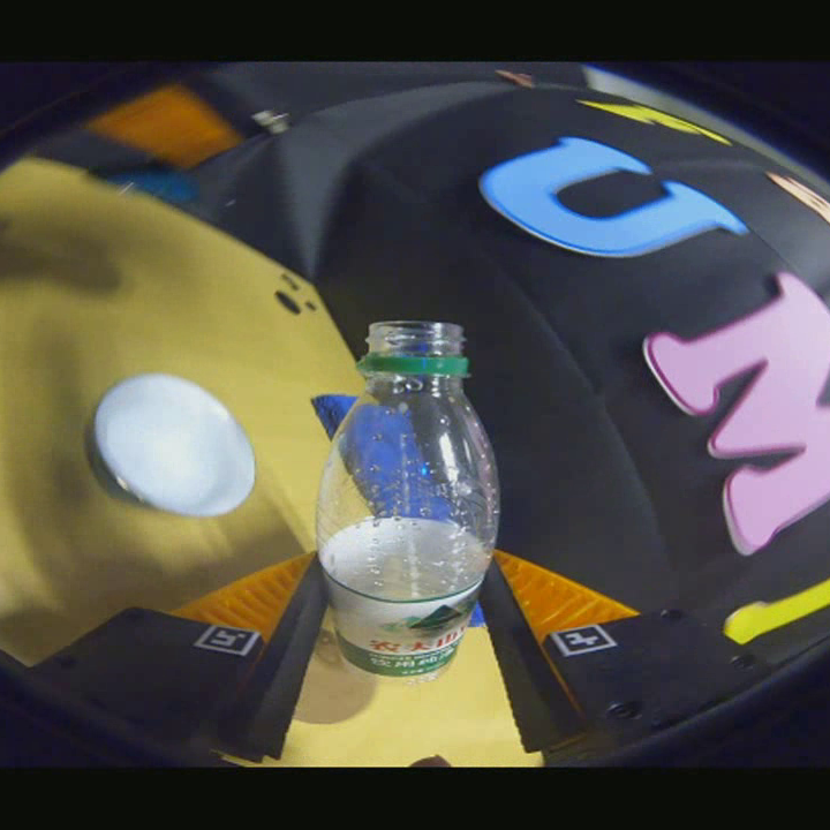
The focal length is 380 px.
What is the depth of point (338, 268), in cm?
60.6
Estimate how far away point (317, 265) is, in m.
0.610
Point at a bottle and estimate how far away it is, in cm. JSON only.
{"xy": [408, 507], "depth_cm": 11.0}
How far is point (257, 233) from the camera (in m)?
0.597
